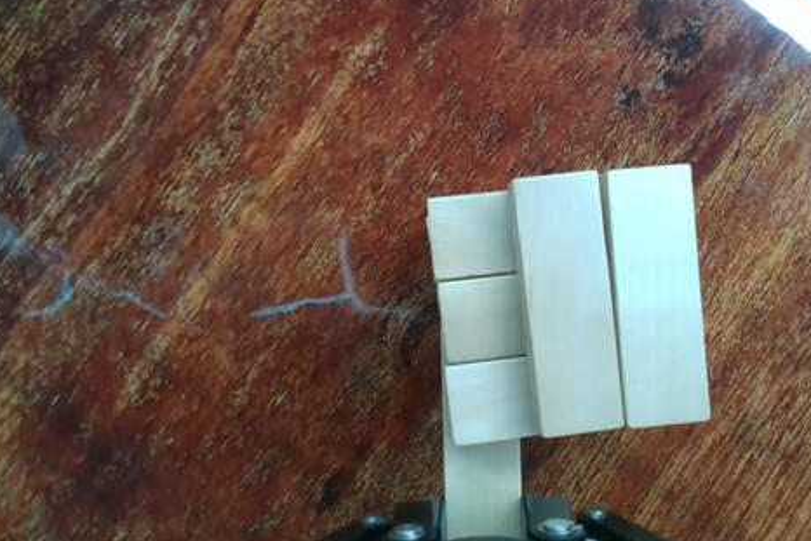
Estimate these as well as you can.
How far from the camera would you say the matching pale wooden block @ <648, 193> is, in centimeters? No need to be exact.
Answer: about 23 cm
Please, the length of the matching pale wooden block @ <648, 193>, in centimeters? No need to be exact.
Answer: about 7 cm
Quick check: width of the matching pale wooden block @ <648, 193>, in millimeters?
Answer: about 25 mm
